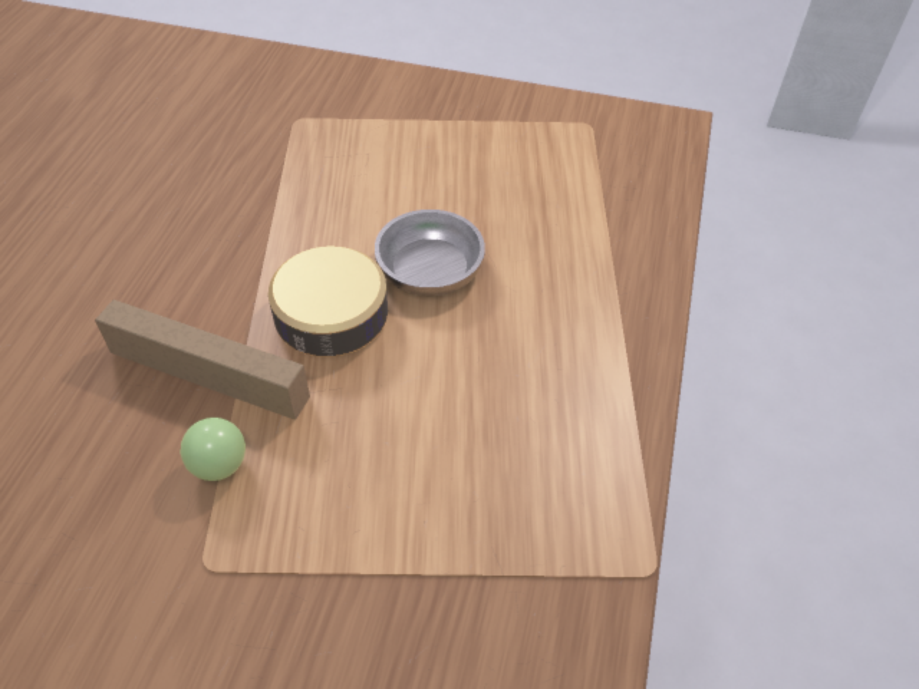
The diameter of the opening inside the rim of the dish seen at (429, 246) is 7.8 centimeters.
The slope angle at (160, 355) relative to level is 90°.
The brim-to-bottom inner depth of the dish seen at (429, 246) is 1.9 centimeters.
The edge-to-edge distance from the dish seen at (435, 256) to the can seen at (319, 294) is 0.4 centimeters.
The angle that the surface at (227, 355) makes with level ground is 0°.
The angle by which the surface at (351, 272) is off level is 0°.
